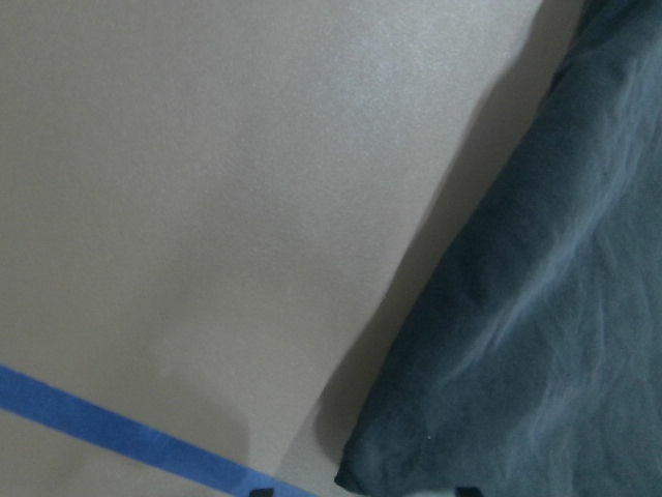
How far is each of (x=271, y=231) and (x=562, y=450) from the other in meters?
0.19

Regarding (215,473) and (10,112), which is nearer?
(10,112)

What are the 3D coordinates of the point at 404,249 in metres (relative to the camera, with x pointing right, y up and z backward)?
(0.027, 0.001, -0.177)

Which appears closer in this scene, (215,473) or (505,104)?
(215,473)

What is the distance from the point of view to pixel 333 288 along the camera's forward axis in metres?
0.16

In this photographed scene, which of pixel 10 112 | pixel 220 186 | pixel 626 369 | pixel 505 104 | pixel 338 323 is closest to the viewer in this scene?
pixel 10 112

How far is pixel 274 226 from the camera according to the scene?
0.15m

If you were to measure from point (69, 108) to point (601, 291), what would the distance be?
9.19 inches

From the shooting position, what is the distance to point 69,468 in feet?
0.43

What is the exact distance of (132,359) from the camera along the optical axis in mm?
135

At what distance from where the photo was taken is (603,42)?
195mm

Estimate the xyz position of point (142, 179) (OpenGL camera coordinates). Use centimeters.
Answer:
(-5.1, 1.9, -13.0)

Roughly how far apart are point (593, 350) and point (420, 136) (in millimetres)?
144

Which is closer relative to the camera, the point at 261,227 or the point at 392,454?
the point at 261,227

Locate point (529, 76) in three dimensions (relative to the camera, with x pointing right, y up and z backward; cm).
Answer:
(8.0, 7.1, -19.5)

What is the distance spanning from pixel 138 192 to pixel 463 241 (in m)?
0.12

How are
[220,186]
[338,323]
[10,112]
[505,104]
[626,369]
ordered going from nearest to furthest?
1. [10,112]
2. [220,186]
3. [338,323]
4. [505,104]
5. [626,369]

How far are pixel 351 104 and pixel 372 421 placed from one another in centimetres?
11.1

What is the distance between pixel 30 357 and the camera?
123mm

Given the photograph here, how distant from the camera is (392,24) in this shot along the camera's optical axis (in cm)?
16.1

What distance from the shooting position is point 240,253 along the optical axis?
0.15m

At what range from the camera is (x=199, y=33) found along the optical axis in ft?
0.43

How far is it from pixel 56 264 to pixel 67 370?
29mm
